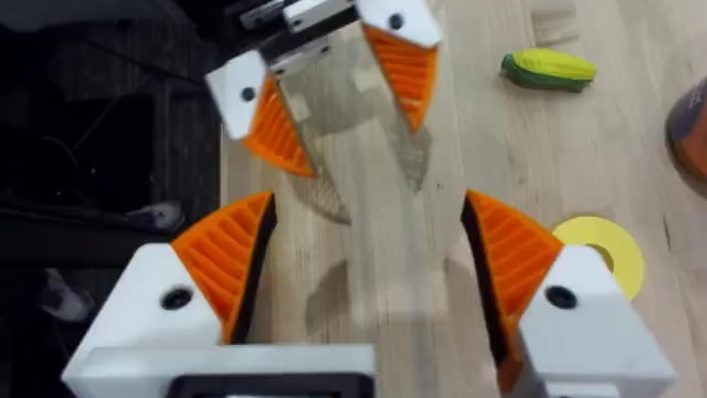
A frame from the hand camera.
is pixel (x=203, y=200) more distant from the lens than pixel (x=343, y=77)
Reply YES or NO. YES.
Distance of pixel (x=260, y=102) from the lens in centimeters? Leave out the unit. 26.8
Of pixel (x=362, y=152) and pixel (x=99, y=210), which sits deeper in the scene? pixel (x=99, y=210)
